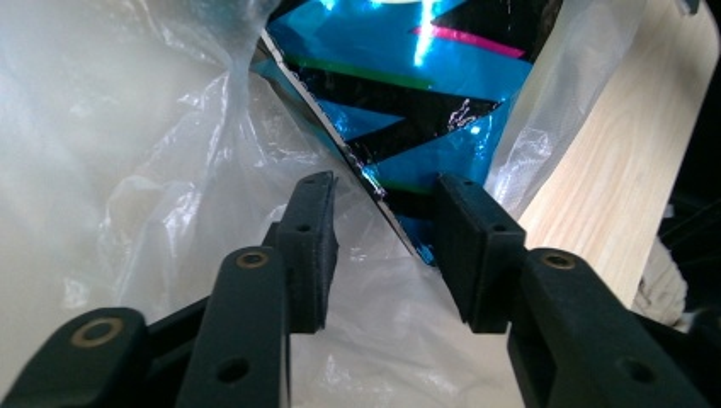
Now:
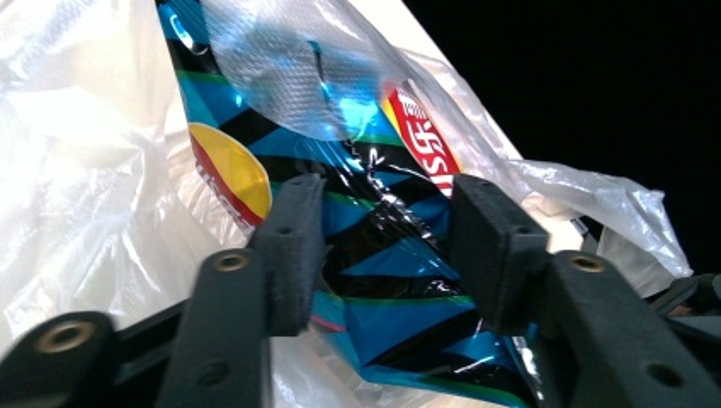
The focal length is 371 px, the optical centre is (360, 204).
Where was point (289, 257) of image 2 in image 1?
on the gripper
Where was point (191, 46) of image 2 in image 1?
out of view
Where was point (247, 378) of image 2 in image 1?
on the gripper
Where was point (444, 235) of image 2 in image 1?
moved
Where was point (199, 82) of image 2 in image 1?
out of view
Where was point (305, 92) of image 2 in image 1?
out of view
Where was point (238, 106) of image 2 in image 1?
out of view
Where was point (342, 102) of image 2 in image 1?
out of view
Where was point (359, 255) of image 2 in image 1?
moved
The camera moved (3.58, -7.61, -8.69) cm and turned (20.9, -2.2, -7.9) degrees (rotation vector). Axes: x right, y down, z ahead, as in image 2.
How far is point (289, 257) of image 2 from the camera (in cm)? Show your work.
Same point in image 1: it moves with the camera, so can't triangulate
Depth: about 7.6 cm
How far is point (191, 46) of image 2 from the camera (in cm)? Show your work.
Same point in image 1: out of view, so can't triangulate
Depth: about 12.6 cm
